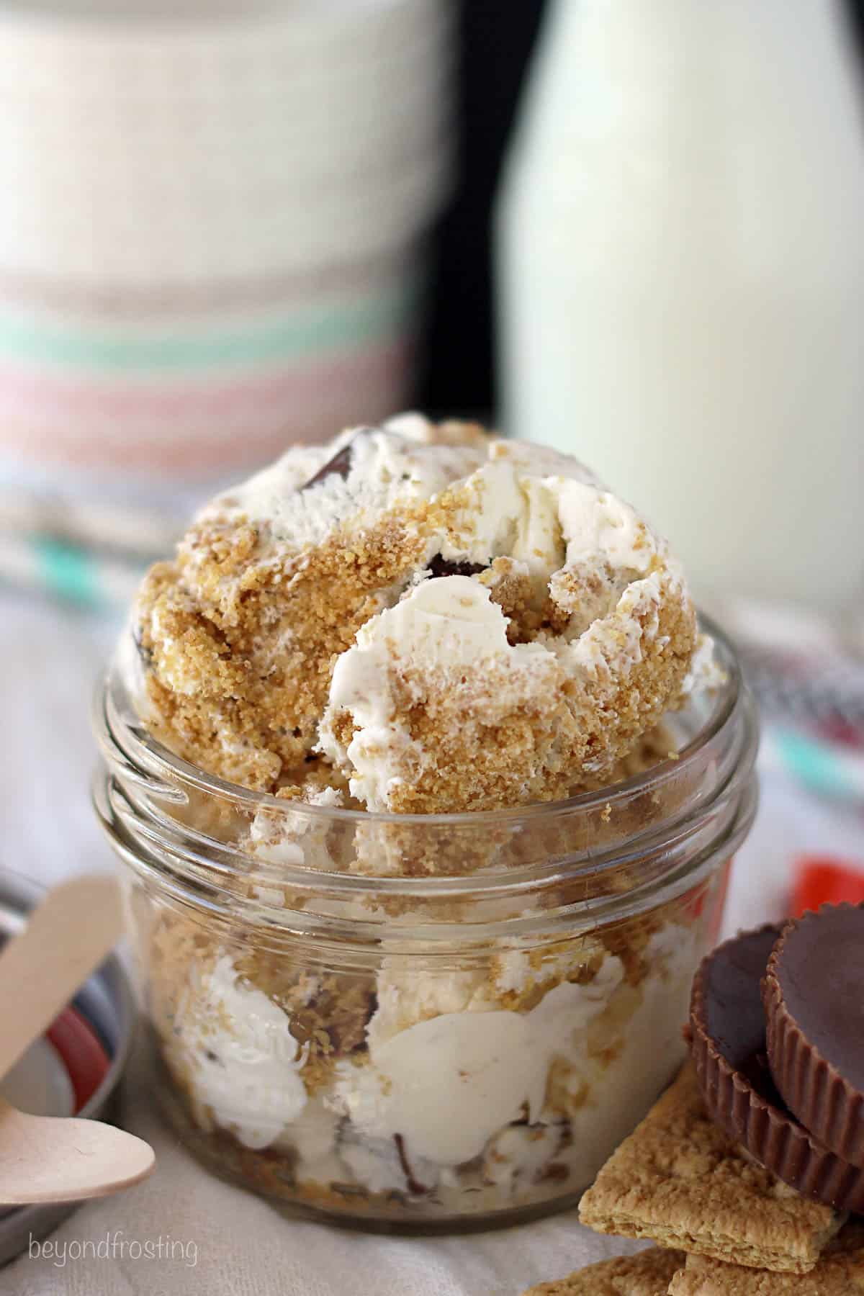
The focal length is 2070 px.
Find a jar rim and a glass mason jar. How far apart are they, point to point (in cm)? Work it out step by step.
Jar rim: at (508, 881), depth ≈ 24.3 cm
Glass mason jar: at (421, 970), depth ≈ 24.7 cm
Gap in the image plane ≈ 1.5 cm
Depth gap = 24.7 - 24.3 = 0.4 cm
Distance = sqrt(gap in the image plane^2 + depth gap^2) = sqrt(1.5^2 + 0.4^2) = 1.6 cm
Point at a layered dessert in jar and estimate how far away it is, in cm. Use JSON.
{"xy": [421, 823], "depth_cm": 23.8}
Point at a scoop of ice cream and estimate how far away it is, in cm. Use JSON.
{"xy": [413, 622], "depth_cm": 24.3}
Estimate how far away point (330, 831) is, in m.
0.243
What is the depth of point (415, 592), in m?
0.245
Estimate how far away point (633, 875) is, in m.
0.253
